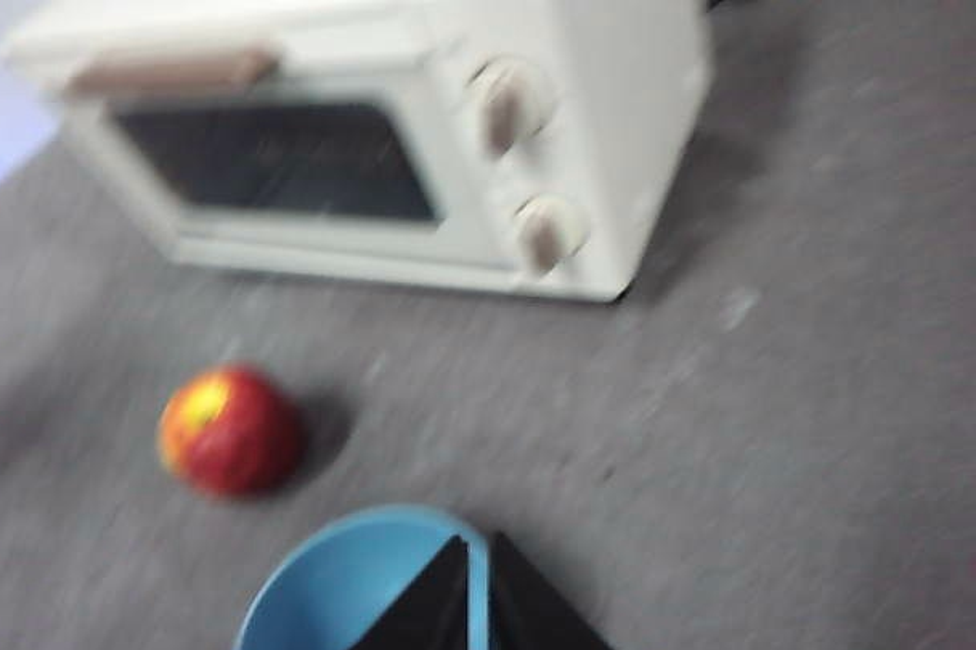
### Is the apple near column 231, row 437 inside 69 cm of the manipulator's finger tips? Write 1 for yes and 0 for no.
1

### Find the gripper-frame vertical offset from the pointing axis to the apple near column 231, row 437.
down by 3.6 in

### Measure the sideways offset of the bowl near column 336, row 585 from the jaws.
left by 2.6 in

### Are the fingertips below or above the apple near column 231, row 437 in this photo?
below

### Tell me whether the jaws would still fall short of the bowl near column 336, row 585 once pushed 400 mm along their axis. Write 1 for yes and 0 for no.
0

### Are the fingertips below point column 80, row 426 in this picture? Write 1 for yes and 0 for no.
1

